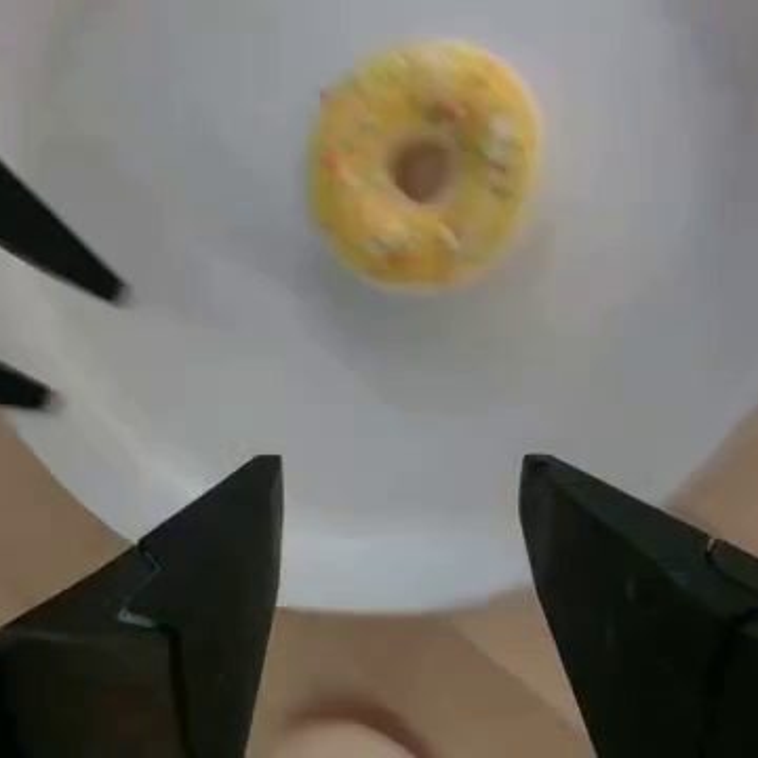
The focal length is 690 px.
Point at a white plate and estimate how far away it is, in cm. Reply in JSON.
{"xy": [599, 361], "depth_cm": 14.7}
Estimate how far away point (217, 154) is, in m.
0.165
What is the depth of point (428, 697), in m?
0.178
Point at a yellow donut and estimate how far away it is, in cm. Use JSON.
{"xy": [426, 140], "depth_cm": 13.6}
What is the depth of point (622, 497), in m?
0.089
